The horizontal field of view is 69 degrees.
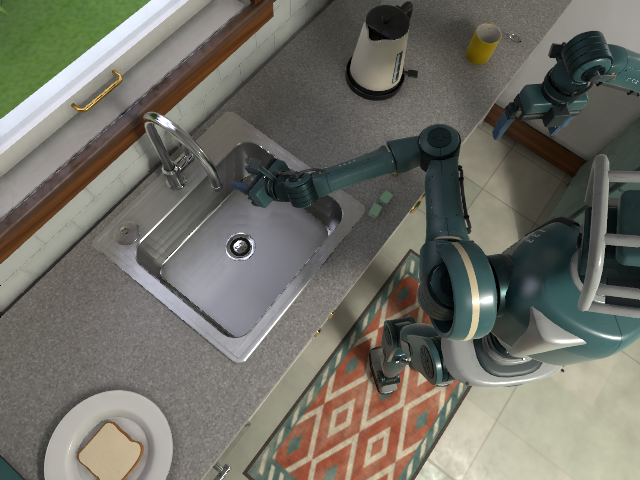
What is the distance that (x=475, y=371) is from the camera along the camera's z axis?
1.09 metres

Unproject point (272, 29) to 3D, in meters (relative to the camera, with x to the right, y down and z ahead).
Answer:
(-0.140, -0.619, 1.367)

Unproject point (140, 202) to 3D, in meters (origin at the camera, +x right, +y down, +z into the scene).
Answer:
(-0.480, -0.100, 1.245)

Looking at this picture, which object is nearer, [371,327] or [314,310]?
[314,310]

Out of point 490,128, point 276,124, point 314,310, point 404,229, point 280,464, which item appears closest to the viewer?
point 314,310

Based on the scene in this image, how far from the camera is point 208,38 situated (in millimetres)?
1153

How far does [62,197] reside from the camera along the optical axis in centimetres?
104.7

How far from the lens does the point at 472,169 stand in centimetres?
239.3

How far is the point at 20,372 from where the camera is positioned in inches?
42.59

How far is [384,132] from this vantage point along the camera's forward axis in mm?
1368

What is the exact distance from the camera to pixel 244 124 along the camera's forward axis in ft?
4.42

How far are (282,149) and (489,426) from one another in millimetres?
1472

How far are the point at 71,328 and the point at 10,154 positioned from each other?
0.42m

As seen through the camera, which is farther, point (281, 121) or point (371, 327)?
point (371, 327)

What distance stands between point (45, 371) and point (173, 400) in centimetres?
30.8

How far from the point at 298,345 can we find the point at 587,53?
83.2cm

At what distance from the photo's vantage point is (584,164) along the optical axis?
227.4 centimetres

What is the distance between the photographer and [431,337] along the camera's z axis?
120.0 centimetres

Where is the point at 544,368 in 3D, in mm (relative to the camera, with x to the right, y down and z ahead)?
(533, 305, 1104)

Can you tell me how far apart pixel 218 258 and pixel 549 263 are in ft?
3.00

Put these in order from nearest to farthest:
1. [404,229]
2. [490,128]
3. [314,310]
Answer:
1. [314,310]
2. [404,229]
3. [490,128]

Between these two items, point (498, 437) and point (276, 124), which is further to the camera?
point (498, 437)

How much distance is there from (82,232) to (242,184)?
0.46 m
